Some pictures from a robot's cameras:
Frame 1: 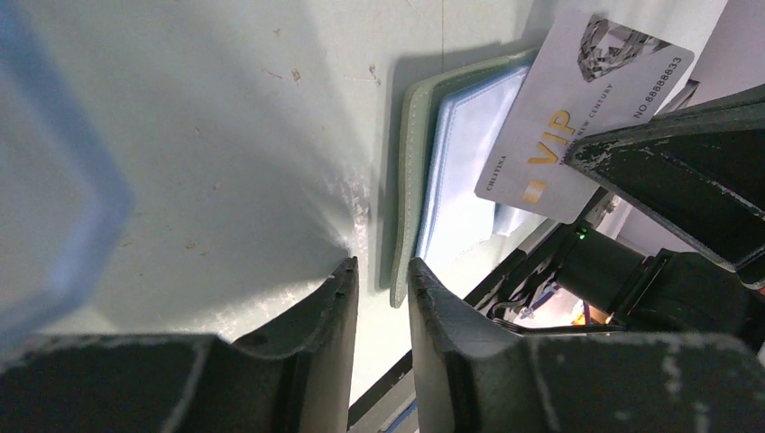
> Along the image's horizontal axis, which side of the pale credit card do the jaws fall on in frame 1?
left
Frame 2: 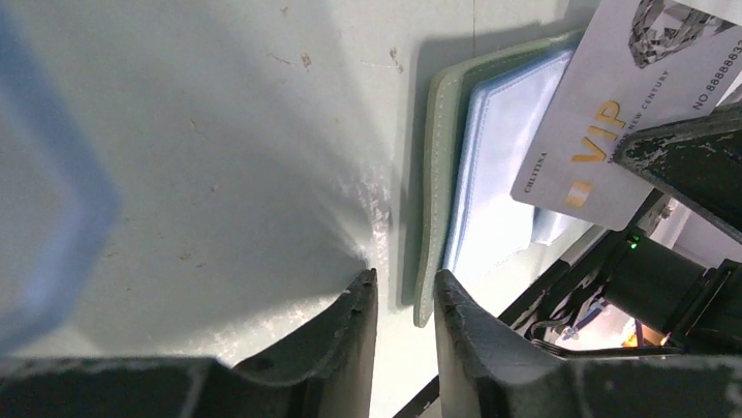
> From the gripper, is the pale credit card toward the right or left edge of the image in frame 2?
right
